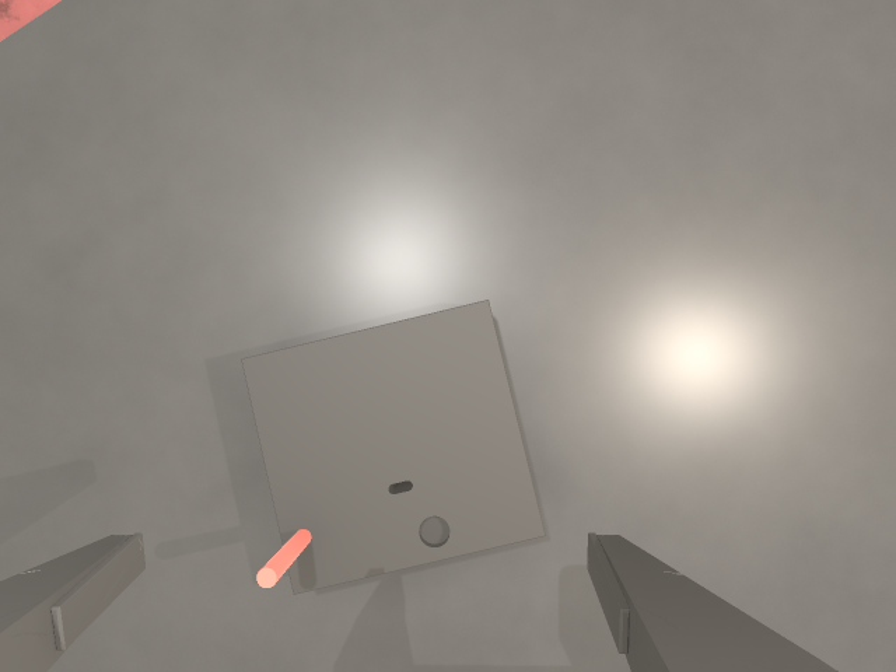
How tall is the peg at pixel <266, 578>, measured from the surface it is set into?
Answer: about 2 inches
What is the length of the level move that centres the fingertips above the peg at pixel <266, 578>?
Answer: about 3 inches
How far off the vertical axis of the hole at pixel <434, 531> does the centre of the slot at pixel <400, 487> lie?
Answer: about 1 inch
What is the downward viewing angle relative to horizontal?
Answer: about 87°
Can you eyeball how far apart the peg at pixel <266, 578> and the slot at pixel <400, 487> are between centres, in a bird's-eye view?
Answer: about 2 inches
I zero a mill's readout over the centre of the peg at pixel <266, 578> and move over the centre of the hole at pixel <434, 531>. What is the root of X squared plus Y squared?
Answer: about 3 inches
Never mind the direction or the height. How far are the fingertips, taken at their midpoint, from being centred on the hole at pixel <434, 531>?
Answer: about 2 inches
